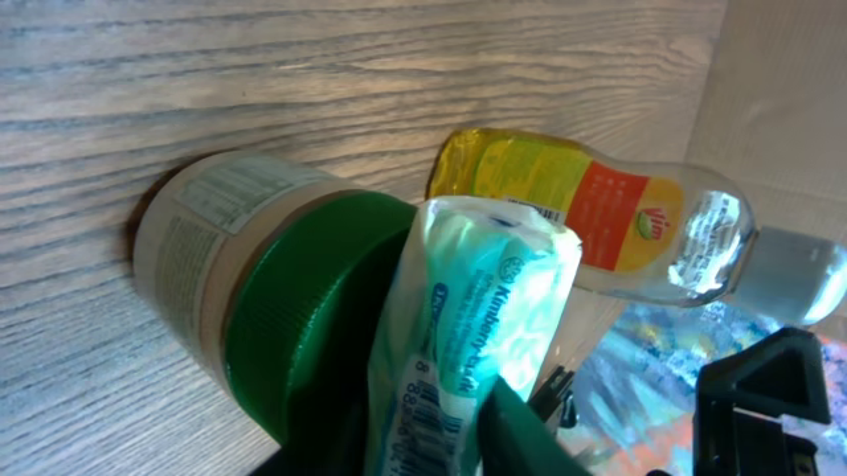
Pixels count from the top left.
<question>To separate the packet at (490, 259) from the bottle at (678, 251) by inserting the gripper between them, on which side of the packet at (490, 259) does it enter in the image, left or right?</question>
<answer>right</answer>
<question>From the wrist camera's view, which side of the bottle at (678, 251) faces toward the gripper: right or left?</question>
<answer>left</answer>
